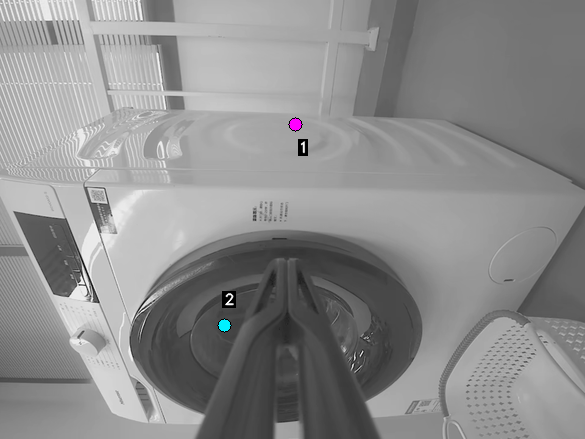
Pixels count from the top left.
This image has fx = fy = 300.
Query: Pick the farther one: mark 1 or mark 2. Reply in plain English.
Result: Of the two, mark 1 and mark 2, the farther is mark 1.
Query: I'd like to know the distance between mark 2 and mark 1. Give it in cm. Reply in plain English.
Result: From mark 2 to mark 1 it is 40.5 cm.
